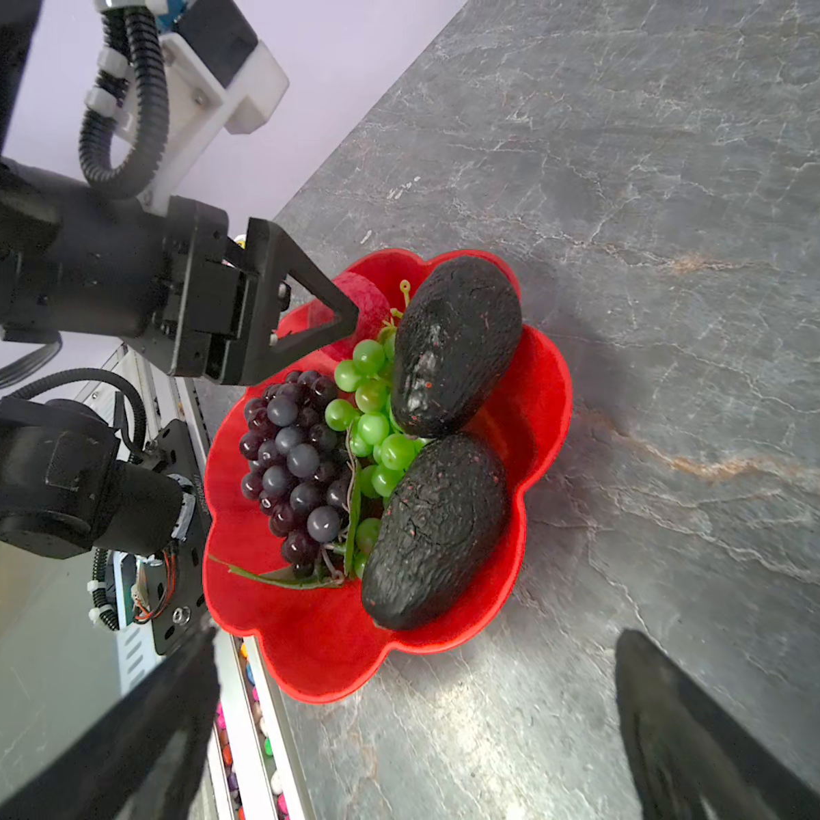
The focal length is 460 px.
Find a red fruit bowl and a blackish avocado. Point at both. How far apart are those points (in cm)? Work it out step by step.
Red fruit bowl: pixel (322, 641), depth ≈ 24.7 cm
Blackish avocado: pixel (445, 510), depth ≈ 19.9 cm
Offset in the image plane ≈ 10.0 cm
Depth offset = 24.7 − 19.9 = 4.8 cm
Straight-line distance = √(offset in the image plane² + depth offset²) = √(10.0² + 4.8²) = 11.1 cm
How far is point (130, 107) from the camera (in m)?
0.18
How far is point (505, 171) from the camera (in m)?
0.38
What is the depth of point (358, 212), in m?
0.46
